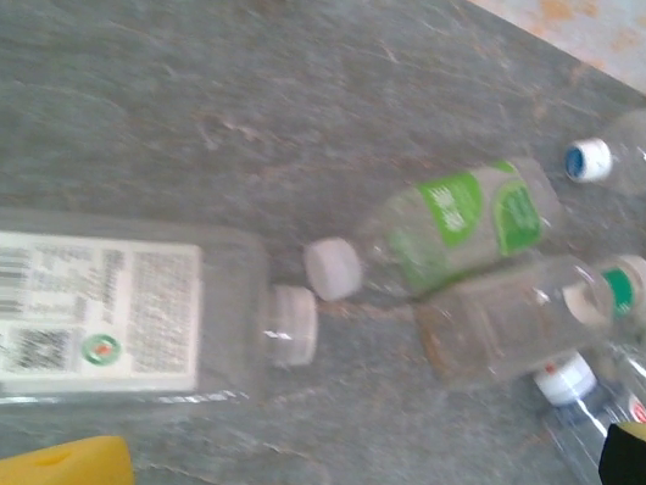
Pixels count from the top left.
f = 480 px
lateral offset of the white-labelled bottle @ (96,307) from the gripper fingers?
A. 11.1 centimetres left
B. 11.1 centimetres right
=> A. 11.1 centimetres left
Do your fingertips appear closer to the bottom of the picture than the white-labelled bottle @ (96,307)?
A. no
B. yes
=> B. yes
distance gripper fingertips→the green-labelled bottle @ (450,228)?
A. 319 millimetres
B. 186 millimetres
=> B. 186 millimetres
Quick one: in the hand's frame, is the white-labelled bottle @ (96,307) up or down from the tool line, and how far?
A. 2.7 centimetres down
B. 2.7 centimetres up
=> A. 2.7 centimetres down
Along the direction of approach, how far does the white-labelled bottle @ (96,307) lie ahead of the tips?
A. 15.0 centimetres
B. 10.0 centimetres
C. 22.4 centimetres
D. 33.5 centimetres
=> B. 10.0 centimetres
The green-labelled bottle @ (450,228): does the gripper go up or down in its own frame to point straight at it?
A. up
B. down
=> B. down
